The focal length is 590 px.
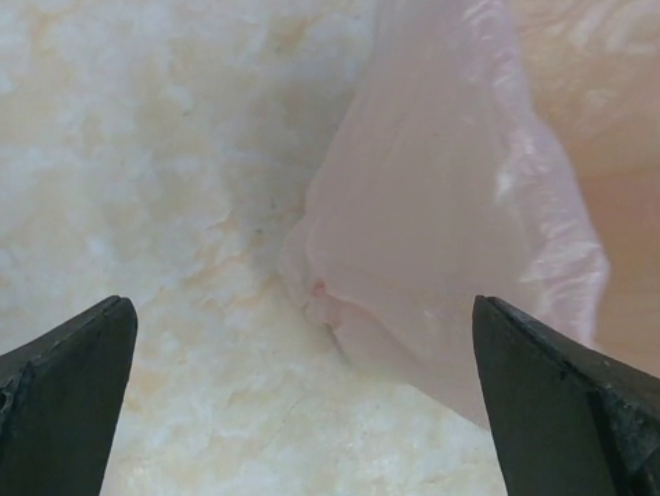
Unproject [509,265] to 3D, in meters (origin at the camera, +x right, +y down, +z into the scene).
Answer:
(0.063, 0.006, 0.214)

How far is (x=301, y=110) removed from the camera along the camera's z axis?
0.49 meters

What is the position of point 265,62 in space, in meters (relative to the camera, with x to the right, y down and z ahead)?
(-0.055, -0.156, 0.492)

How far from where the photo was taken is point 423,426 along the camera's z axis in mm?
482

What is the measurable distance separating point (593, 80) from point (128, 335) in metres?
0.32

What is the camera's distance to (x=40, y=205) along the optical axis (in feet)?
1.34

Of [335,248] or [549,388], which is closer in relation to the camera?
[549,388]

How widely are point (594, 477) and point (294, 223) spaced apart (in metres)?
0.40

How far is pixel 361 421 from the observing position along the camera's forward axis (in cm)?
46.4

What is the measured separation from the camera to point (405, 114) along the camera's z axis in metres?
0.25

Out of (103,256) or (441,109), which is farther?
(103,256)

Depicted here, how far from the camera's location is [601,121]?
372 millimetres

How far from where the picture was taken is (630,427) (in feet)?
0.27

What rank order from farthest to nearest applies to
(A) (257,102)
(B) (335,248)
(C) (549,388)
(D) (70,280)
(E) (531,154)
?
(A) (257,102) > (D) (70,280) > (B) (335,248) > (E) (531,154) > (C) (549,388)

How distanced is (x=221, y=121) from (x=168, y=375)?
0.20 m

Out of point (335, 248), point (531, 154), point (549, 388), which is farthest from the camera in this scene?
point (335, 248)

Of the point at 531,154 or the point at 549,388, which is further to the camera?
the point at 531,154

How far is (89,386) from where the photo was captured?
4.62 inches

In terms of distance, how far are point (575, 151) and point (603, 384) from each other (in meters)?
0.33

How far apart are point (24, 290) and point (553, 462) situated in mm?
384

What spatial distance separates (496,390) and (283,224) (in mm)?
350

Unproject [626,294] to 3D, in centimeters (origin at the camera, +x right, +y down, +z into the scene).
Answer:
(17.6, 2.8, 36.1)

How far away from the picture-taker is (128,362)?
14.3cm
